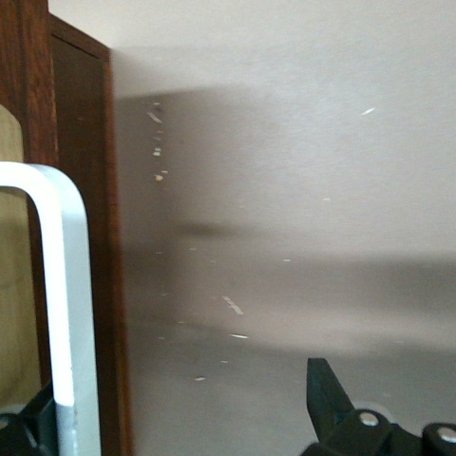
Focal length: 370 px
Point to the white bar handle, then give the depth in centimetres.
(73, 304), 11.2 cm
